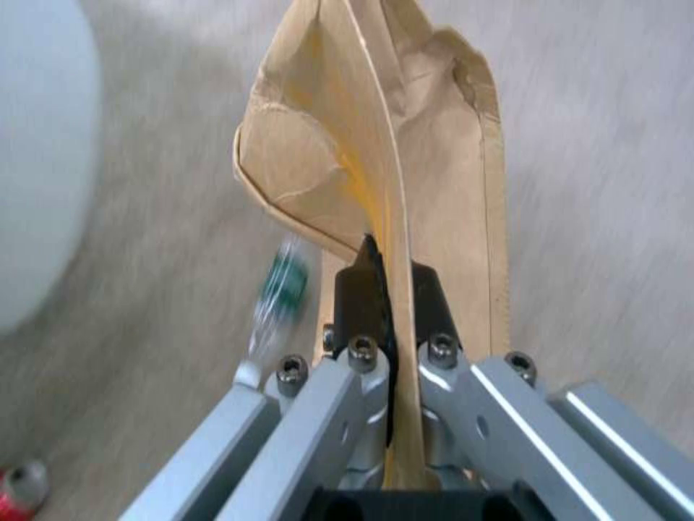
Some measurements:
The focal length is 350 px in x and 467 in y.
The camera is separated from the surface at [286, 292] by 50.8 centimetres.
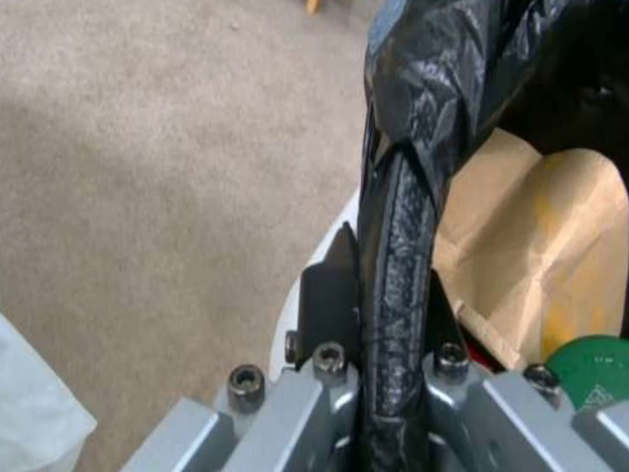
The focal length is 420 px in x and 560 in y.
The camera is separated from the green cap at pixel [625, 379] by 13.7 centimetres.
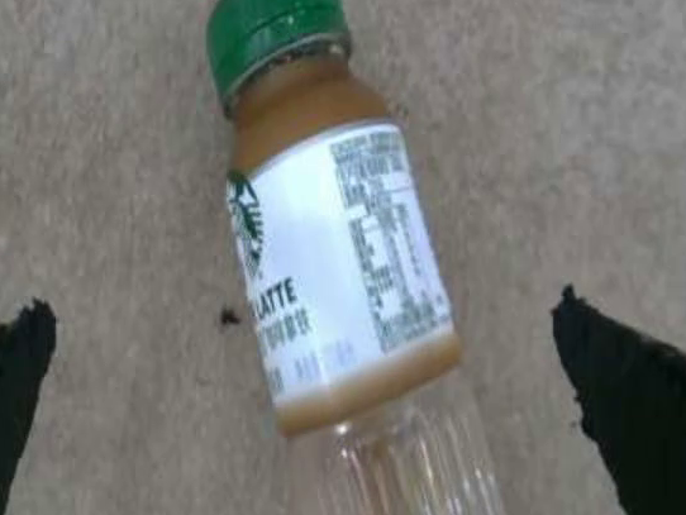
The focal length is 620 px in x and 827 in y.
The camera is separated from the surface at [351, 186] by 16.1 centimetres.
